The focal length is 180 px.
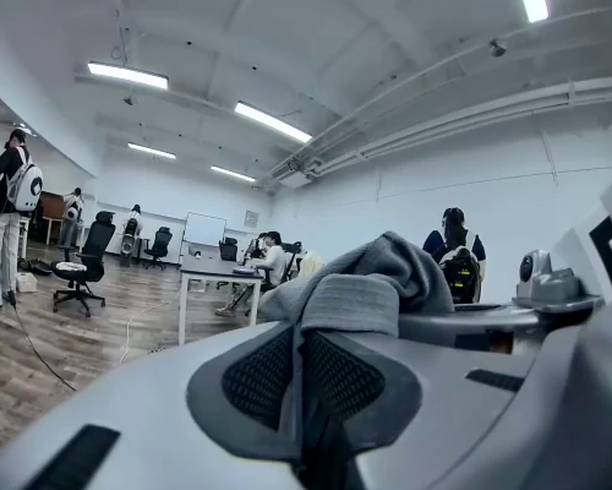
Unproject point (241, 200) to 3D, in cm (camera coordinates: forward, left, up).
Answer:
(541.3, 199.7, 138.4)

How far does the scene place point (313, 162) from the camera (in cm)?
359.3

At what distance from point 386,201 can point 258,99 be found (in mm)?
2759

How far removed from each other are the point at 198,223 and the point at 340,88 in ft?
15.739

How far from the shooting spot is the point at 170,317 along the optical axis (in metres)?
1.827

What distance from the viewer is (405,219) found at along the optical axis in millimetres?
2465

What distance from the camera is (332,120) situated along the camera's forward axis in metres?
2.976

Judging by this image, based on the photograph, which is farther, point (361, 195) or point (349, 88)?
point (361, 195)

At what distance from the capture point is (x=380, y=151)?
7.903 feet

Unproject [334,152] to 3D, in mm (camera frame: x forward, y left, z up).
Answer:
(3565, -618, 1927)

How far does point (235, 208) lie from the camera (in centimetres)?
533.8

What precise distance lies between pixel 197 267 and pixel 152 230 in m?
4.103

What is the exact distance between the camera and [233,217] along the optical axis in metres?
5.317

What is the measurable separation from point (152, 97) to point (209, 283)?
390.9 centimetres

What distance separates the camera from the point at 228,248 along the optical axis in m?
3.923

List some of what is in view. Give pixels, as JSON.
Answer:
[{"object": "cloth", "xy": [360, 287]}]

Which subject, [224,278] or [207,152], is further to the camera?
[207,152]
